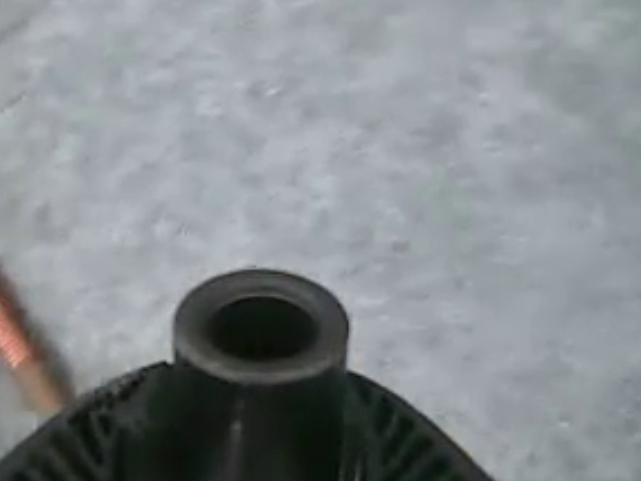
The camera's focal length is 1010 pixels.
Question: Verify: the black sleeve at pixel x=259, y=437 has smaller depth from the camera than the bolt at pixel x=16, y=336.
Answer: yes

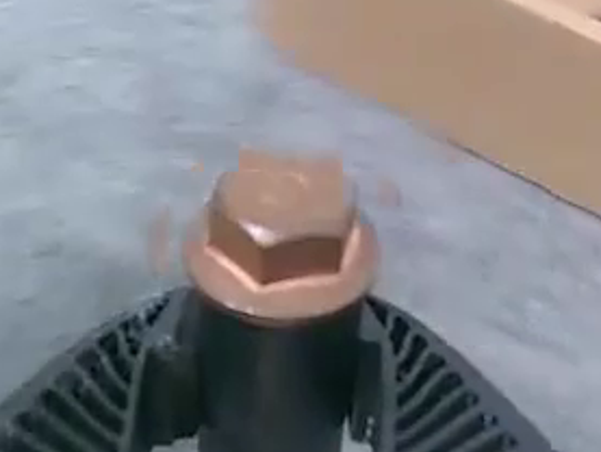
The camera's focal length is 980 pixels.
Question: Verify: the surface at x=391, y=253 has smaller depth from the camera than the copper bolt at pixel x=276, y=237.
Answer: no

